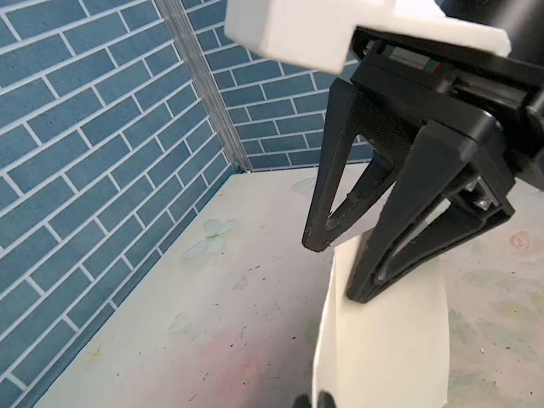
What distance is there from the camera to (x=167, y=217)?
759mm

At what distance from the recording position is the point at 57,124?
589mm

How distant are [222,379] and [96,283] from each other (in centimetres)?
31.2

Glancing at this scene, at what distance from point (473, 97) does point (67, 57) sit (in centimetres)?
64.6

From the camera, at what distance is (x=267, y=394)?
402 mm

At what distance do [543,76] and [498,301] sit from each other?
344mm

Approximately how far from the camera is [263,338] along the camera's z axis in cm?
46.4

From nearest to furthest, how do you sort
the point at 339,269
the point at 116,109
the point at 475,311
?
the point at 339,269 < the point at 475,311 < the point at 116,109

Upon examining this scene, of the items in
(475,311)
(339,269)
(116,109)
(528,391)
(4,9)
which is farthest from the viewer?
(116,109)

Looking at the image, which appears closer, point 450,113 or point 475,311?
point 450,113

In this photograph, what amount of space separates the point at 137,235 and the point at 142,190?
7.9 centimetres

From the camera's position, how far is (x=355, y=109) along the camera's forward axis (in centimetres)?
16.4

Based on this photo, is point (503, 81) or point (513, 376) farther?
point (513, 376)

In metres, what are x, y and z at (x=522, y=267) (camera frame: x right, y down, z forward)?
(0.297, 0.070, 0.390)

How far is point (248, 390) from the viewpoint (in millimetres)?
415

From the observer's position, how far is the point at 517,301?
36.2 cm

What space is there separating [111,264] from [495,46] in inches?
26.01

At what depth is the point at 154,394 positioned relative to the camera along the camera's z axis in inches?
18.38

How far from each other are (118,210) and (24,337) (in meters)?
0.219

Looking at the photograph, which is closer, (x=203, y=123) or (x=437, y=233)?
(x=437, y=233)

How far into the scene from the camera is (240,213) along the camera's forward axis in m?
0.727

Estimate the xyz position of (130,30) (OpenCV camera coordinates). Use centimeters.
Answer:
(-25.8, -30.0, 69.5)

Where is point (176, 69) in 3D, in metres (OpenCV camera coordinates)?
(-0.197, -0.263, 0.780)
